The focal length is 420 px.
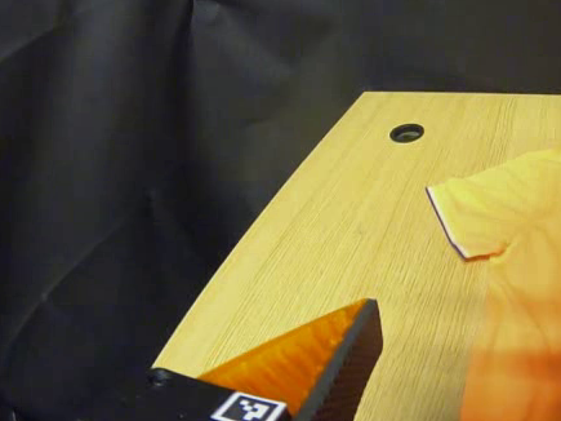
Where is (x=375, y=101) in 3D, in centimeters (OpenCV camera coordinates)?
(17.3, -23.0, 73.1)

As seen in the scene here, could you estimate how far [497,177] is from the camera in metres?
0.469

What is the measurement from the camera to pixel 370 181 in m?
0.561

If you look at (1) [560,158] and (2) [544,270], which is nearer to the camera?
(2) [544,270]

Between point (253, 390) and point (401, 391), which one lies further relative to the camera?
point (401, 391)

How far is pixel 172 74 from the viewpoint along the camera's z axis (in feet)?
2.637

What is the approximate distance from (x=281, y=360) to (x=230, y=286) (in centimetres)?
38.9

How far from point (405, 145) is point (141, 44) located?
0.551 metres

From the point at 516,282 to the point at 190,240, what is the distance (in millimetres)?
755

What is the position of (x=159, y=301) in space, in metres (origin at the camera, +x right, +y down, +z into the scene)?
(-0.302, 0.236, 0.916)

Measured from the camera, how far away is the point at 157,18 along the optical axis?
2.386 ft

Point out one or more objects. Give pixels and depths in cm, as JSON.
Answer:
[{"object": "desk", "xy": [330, 246], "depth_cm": 49.6}]

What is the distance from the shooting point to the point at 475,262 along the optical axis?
396mm

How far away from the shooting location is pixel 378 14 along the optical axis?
2.053 feet

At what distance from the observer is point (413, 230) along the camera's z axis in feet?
1.526

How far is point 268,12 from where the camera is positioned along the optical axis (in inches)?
28.17

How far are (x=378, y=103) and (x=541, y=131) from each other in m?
0.312

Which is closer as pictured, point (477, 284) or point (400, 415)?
point (400, 415)
